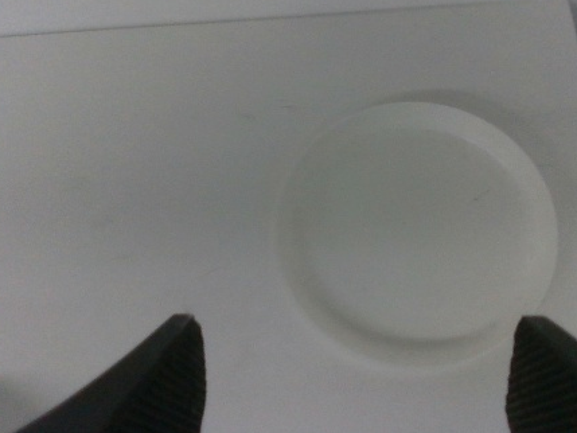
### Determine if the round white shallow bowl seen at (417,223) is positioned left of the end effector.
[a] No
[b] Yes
[a] No

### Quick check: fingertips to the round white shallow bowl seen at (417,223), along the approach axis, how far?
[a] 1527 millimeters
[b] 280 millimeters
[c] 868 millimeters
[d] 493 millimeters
[b] 280 millimeters

